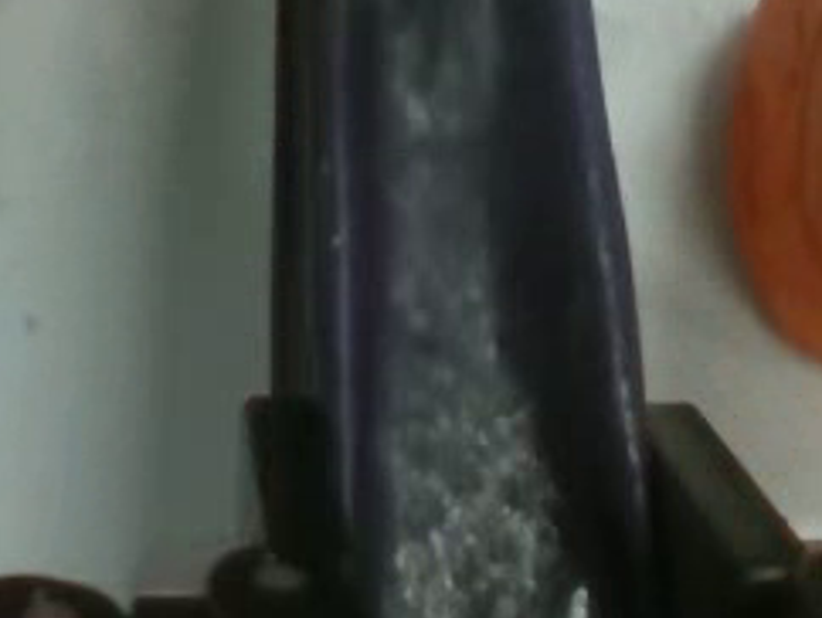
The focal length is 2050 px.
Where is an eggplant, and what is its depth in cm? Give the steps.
Location: (450, 229)
Endpoints: (281, 97), (599, 71)
Size in the image = √((599 - 281)² + (97 - 71)²) = 319 px
Real size ≈ 3.0 cm
Distance = focal length · real size / size in the image = 2050 · 3.0 / 319 = 19.3 cm
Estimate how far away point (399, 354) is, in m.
0.178
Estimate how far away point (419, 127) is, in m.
0.187
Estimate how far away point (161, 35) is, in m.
0.273
